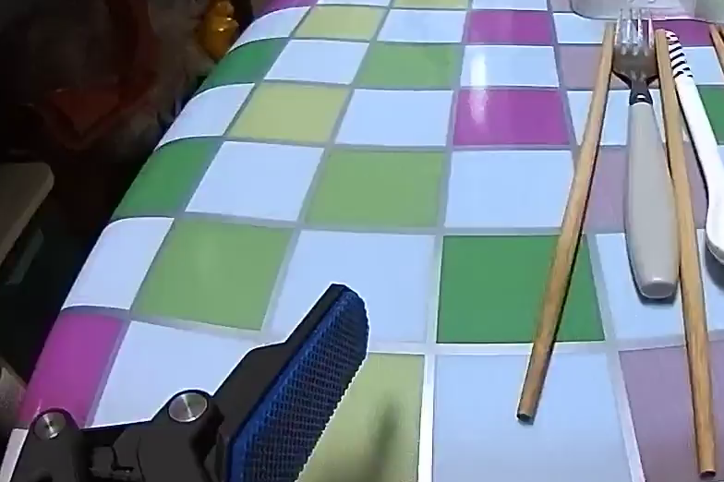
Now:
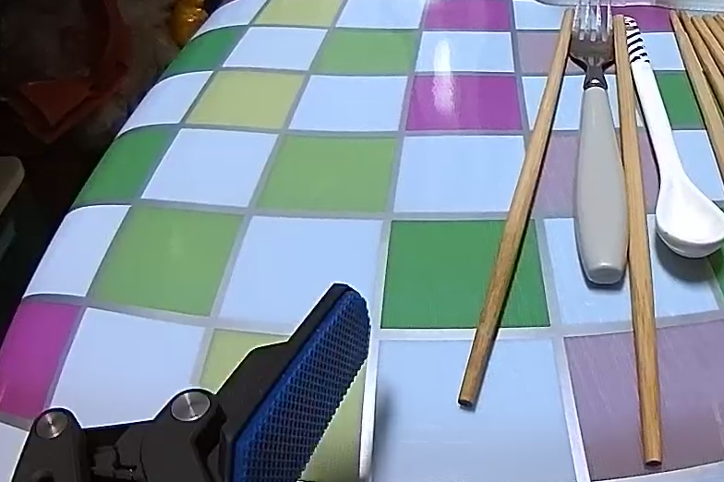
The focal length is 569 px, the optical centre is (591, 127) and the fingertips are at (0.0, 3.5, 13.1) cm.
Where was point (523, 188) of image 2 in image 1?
[574, 204]
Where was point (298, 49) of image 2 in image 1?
[340, 62]
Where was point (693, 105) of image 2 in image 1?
out of view
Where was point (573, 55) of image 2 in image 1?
[617, 70]
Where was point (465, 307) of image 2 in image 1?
[519, 322]
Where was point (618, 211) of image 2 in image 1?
[668, 226]
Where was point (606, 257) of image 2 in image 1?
[658, 271]
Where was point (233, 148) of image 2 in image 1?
[278, 161]
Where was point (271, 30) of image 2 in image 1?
[312, 43]
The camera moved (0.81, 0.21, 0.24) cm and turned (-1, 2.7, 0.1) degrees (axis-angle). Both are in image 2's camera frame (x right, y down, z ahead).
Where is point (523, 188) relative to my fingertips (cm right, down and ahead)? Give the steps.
Match in image 1: (574, 204)
Lens distortion: small
With the camera's turn undone = (574, 204) rotated by (1, -2.7, -0.1) degrees = (547, 194)
Disparity in x = 547 - 523 = 24 px
Pixels from centre = 547 - 591 = -44 px
Depth = (focal length · move right - pixels from centre · move ahead) / disparity = (569 · 0.81 - (-44) · 0.24) / 24 = (460.89 - (-10.56)) / 24 = 471.45 / 24 = 19.6 cm
Right of the camera = (x - centre x) · depth / focal length = (523 - 591) · 19.6 / 569 = -2.3 cm
Down from the camera = (y - centre y) · depth / focal length = (188 - 127) · 19.6 / 569 = 2.1 cm
From the fingertips = (right, down, depth) - fingertips = (-2.3, 2.1, 19.6) - (0.0, 3.5, 13.1) = (-2.3, -1.4, 6.5) cm
Between the fingers? no
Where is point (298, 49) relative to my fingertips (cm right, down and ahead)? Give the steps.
Match in image 1: (340, 62)
Lens distortion: too large to triangulate
Depth ≈ 26.0 cm
Right of the camera ≈ -14.9 cm
Down from the camera ≈ -4.0 cm
From the fingertips = (right, down, depth) - fingertips = (-14.9, -4.0, 26.0) - (0.0, 3.5, 13.1) = (-14.9, -7.5, 12.9) cm
Between the fingers? no
